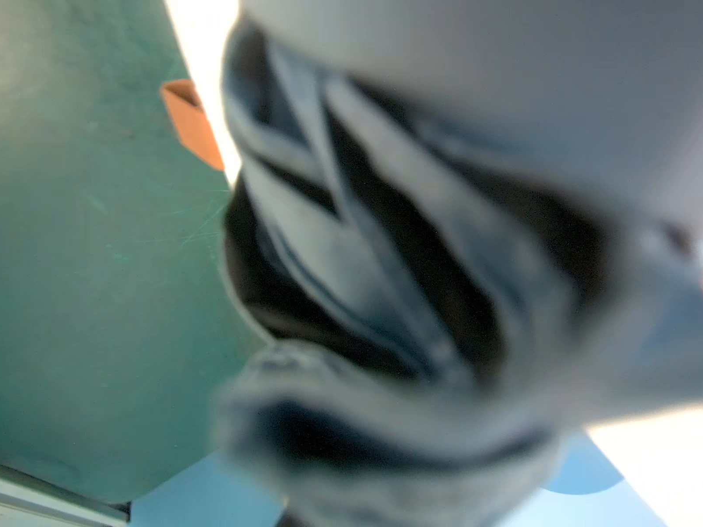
Who's closer to the camera, the point at 146,359 or the point at 85,503? Answer in a sentence. For the point at 146,359 versus the point at 85,503, closer to the camera is the point at 146,359.
Is the point at 156,231 or the point at 68,488 the nearer one? Answer in a sentence. Weighing the point at 156,231 against the point at 68,488 for camera distance, the nearer is the point at 156,231.
Please estimate how far the point at 210,441 lies from the point at 146,359. Answer in a sentence. The straight-line distance between the point at 210,441 and the point at 146,359 is 19.7 centimetres.
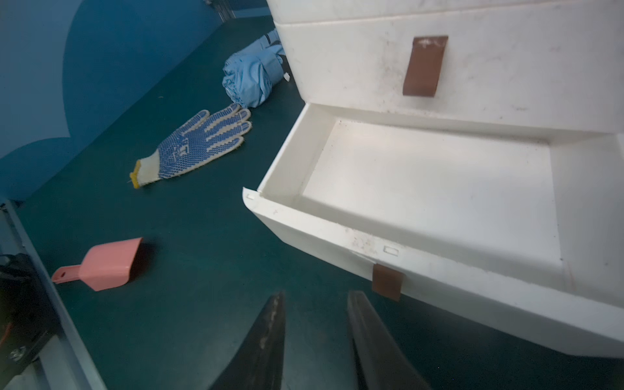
Who's closer to the camera, the point at 123,132 or the pink scoop at 111,263? Answer in a sentence. For the point at 123,132 versus the pink scoop at 111,263, closer to the camera is the pink scoop at 111,263.
Is the point at 510,22 or the mat at 202,219 the nearer one? Answer in a sentence. Weighing the point at 510,22 against the mat at 202,219 for camera distance, the nearer is the point at 510,22.
Please estimate how far the pink scoop at 111,263 lies from the mat at 202,219. Answer in a sentence. The straight-line distance between the pink scoop at 111,263 and the mat at 202,219 is 11.3 centimetres.
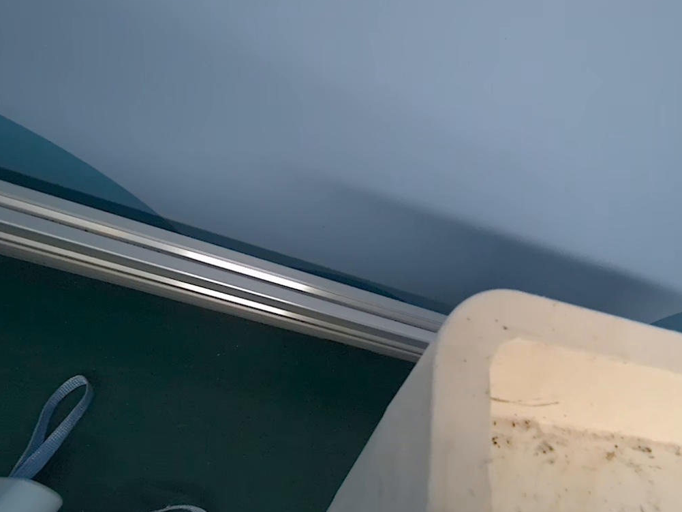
Who's closer to the camera, the cabinet at 438,430 or the point at 78,347? Answer in a sentence. For the cabinet at 438,430 versus the point at 78,347, closer to the camera is the cabinet at 438,430.
Is the point at 442,446 or the point at 122,106 the nearer one? Answer in a sentence. Weighing the point at 442,446 against the point at 122,106 for camera distance, the nearer is the point at 442,446.
Please estimate how far the point at 122,106 lies from the cabinet at 438,430. Answer in a sentence. The straight-line distance between the point at 122,106 and the cabinet at 438,430 is 30.3 centimetres.
